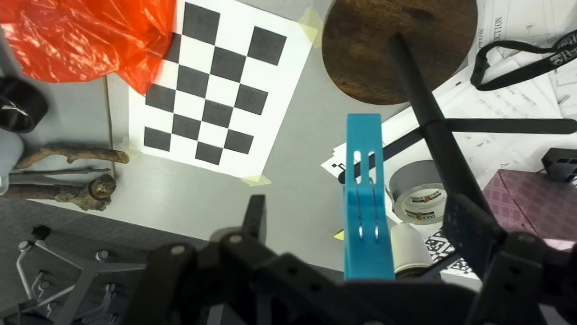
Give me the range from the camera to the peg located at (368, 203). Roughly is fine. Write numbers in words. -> Nineteen centimetres.
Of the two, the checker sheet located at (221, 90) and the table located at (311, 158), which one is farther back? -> The table.
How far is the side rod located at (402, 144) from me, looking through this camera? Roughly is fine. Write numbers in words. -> Twenty-five centimetres.
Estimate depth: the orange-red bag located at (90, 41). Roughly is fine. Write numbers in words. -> Thirty-nine centimetres.
